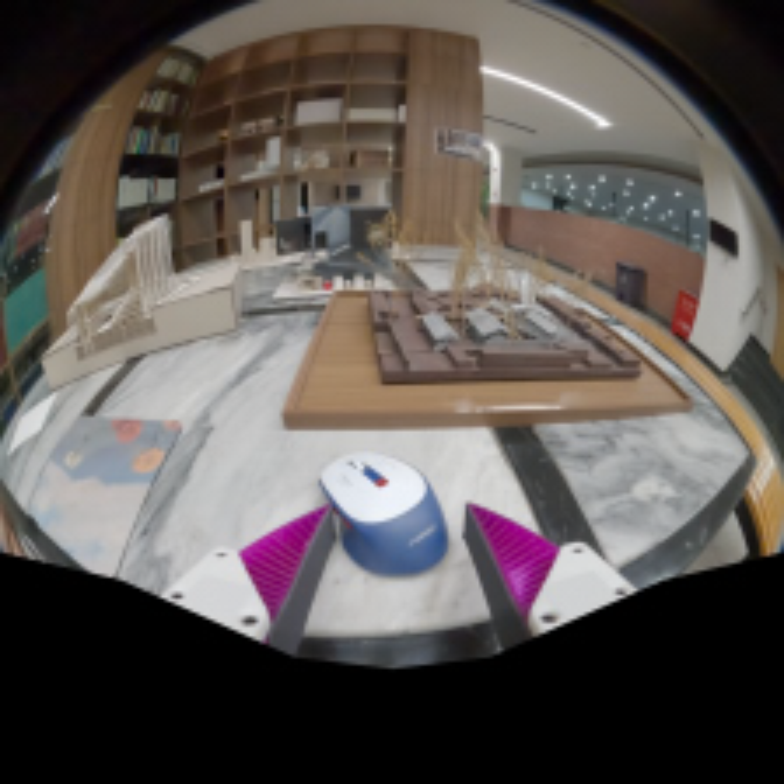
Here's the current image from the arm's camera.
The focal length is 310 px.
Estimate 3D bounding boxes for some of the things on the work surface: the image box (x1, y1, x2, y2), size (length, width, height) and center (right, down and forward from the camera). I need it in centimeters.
blue and white computer mouse: [322, 452, 448, 578], [8.8, 6.0, 4.1], [-0.6, 8.2, 19.1] cm

